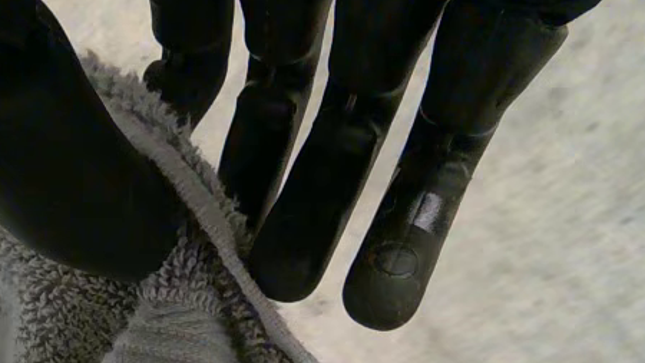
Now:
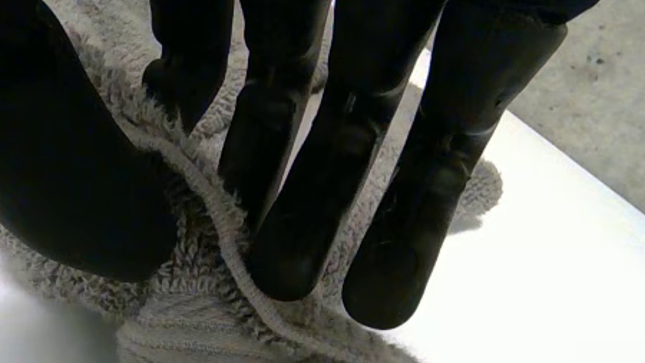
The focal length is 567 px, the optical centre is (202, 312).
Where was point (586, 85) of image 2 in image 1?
[313, 316]
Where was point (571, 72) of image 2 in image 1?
[304, 304]
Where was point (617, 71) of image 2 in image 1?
[332, 312]
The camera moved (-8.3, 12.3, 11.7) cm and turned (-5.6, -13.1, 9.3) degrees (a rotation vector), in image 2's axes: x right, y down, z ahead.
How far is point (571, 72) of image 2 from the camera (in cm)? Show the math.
In image 1: (304, 304)
Lens distortion: small
Corrected for the turn = (304, 304) rotated by (5.6, 13.1, -9.3) degrees = (439, 217)
Disparity in y = 217 - 72 = 145 px
Pixels from centre = 217 - 312 = -95 px
Depth = (focal length * move down - pixels from centre * move ahead) / disparity = (567 * 12.3 - (-95) * 11.7) / 145 = (6974.1 - (-1111.5)) / 145 = 8085.6 / 145 = 55.8 cm
